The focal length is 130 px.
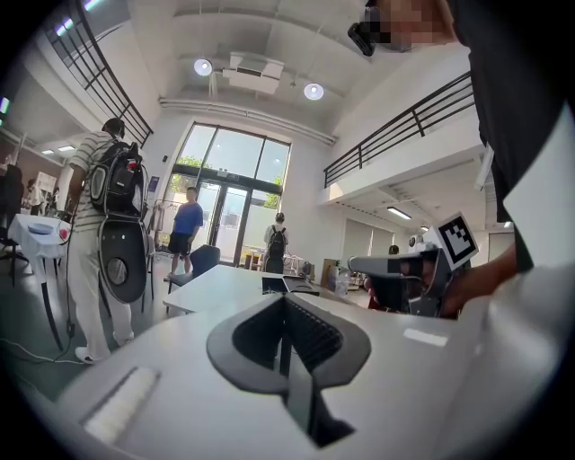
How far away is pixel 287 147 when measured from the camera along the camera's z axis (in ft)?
14.296

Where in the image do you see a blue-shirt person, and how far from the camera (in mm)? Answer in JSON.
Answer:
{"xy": [187, 225], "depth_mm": 1989}

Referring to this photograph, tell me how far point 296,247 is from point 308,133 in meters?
3.790

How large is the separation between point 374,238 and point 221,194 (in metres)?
5.745

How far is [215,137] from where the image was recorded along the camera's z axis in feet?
12.042

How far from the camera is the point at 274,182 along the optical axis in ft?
13.667

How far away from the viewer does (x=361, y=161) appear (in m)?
2.754

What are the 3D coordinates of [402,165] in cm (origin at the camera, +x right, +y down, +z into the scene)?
(191.2, -100.4, 168.3)

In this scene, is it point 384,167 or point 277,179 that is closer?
point 384,167

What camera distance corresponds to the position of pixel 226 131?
380.1 cm

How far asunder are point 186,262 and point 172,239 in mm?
470

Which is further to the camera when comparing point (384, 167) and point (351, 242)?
point (351, 242)

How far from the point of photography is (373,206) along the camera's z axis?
152.86 inches

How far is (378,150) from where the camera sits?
238.7cm

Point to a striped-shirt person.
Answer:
[90,181]

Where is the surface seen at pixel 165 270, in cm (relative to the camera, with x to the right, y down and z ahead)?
(-252.4, 92.9, 229.6)

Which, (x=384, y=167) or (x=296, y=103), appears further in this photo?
(x=296, y=103)

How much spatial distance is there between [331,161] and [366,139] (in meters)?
1.642

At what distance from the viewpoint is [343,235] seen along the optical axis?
14.628ft
